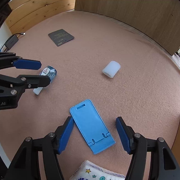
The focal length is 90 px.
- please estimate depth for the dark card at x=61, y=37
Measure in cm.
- 19.8 cm
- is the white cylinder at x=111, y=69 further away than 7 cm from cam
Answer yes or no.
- Yes
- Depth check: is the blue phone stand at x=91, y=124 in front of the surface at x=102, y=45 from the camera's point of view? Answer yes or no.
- Yes
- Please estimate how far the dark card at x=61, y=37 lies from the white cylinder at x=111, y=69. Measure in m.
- 0.175 m
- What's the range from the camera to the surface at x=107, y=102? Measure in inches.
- 5.1 in
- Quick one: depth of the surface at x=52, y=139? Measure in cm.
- 6.6 cm
